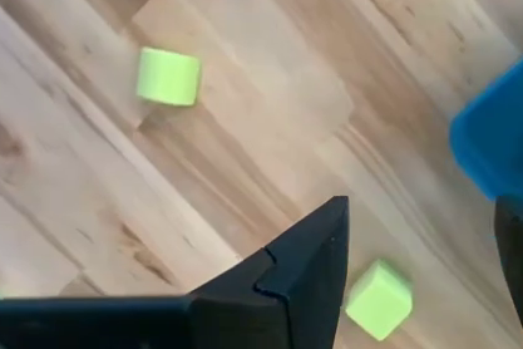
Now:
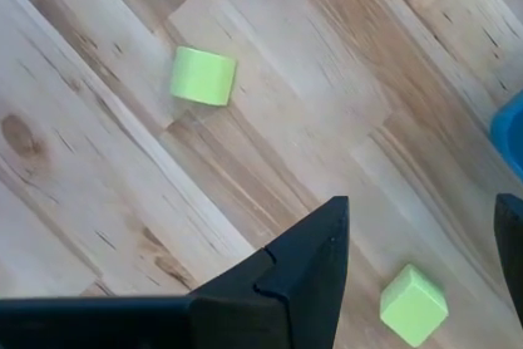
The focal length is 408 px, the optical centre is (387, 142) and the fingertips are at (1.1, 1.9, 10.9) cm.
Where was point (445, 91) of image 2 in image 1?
[410, 86]
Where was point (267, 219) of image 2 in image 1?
[237, 214]
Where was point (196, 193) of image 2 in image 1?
[169, 191]
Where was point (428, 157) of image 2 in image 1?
[394, 153]
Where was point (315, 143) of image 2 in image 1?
[281, 141]
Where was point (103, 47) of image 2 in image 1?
[72, 49]
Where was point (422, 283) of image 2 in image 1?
[388, 276]
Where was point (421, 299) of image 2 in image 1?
[387, 293]
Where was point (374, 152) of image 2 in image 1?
[340, 149]
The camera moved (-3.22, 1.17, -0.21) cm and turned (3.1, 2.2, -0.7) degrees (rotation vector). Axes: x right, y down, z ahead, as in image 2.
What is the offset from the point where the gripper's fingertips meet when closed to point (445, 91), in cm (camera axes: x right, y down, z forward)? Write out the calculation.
Match in image 1: (410, 86)
Lens distortion: small
With the camera's turn undone = (410, 86) rotated by (-3.1, -2.2, 0.7) degrees = (395, 109)
Shift in x = 395 - 445 = -50 px
Pixels from centre = 395 - 387 = 8 px
Depth = (focal length * move right - pixels from centre * move ahead) / shift = (408 * (-3.22) - 8 * (-0.21)) / (-50) = (-1313.76 - (-1.68)) / (-50) = -1312.08 / (-50) = 26.2 cm
Right of the camera = (x - centre x) * depth / focal length = (445 - 387) * 26.2 / 408 = 3.7 cm
Down from the camera = (y - centre y) * depth / focal length = (91 - 142) * 26.2 / 408 = -3.3 cm
From the fingertips = (right, down, depth) - fingertips = (3.7, -3.3, 26.2) - (1.1, 1.9, 10.9) = (2.6, -5.2, 15.3) cm
Between the fingers? no
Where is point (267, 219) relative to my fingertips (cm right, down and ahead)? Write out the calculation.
Match in image 1: (237, 214)
Lens distortion: small
With the camera's turn undone = (237, 214) rotated by (-3.1, -2.2, 0.7) degrees = (216, 236)
Shift in x = 216 - 267 = -51 px
Pixels from centre = 216 - 387 = -171 px
Depth = (focal length * move right - pixels from centre * move ahead) / shift = (408 * (-3.22) - (-171) * (-0.21)) / (-51) = (-1313.76 - 35.91) / (-51) = -1349.67 / (-51) = 26.5 cm
Right of the camera = (x - centre x) * depth / focal length = (267 - 387) * 26.5 / 408 = -7.8 cm
Down from the camera = (y - centre y) * depth / focal length = (219 - 142) * 26.5 / 408 = 5.0 cm
From the fingertips = (right, down, depth) - fingertips = (-7.8, 5.0, 26.5) - (1.1, 1.9, 10.9) = (-8.9, 3.1, 15.6) cm
Between the fingers? no
